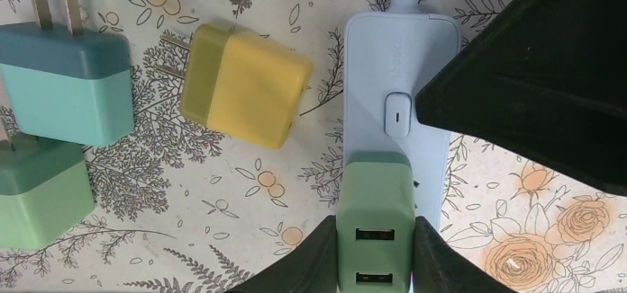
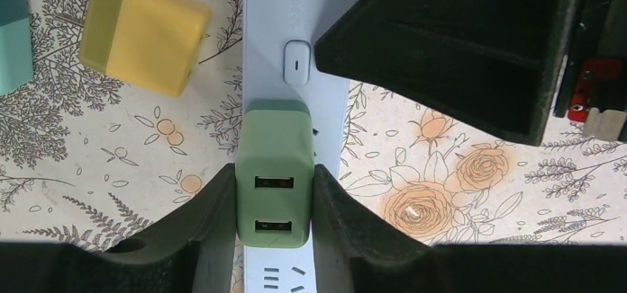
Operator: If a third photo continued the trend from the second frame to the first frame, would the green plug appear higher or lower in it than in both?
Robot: Lower.
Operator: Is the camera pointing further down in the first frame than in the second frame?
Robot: No.
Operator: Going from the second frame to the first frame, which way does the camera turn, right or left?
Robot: Left.
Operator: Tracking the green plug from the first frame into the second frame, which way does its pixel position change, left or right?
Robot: Left.
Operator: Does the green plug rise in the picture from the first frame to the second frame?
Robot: Yes.
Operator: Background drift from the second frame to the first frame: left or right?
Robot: Right.
